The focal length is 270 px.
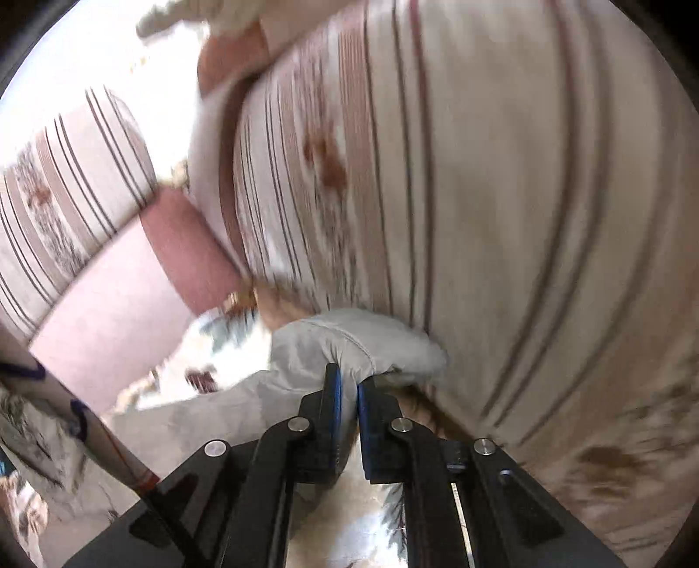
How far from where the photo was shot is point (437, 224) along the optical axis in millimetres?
128

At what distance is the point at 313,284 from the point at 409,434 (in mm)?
236

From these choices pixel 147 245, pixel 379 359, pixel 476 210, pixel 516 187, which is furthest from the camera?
pixel 147 245

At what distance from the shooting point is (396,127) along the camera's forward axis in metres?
0.12

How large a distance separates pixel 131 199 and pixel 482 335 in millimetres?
543

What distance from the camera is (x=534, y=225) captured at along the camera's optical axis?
8.4 cm

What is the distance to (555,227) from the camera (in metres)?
0.08

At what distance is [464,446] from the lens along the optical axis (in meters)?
0.07

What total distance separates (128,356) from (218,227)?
27.6 cm

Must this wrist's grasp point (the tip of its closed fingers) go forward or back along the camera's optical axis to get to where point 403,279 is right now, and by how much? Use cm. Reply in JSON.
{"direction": "forward", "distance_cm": 4.3}

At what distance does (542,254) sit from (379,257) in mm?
112

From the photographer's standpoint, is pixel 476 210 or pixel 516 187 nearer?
pixel 516 187

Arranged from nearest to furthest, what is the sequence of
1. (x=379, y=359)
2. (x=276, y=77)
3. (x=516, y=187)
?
(x=516, y=187) → (x=379, y=359) → (x=276, y=77)

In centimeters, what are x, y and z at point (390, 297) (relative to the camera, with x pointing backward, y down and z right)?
(-19.4, -0.3, 3.3)

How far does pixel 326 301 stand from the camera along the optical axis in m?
0.29

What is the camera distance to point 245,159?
0.29 meters

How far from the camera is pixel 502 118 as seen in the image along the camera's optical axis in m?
0.07

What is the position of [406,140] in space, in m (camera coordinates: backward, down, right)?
(-0.117, -0.082, 0.031)

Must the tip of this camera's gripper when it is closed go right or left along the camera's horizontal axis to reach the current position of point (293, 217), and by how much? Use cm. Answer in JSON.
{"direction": "left", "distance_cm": 5.4}

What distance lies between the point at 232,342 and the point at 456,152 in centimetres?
37.0

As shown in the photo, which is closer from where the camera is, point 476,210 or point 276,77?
point 476,210

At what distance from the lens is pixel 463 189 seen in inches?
4.13

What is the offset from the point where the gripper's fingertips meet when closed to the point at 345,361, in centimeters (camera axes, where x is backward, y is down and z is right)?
(0.6, -0.9, -0.1)

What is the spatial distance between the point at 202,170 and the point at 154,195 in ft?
0.38

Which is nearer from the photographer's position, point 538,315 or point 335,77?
point 538,315

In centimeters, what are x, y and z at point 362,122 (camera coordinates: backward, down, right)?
(-13.4, -10.7, 1.0)

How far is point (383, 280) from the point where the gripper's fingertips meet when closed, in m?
0.08
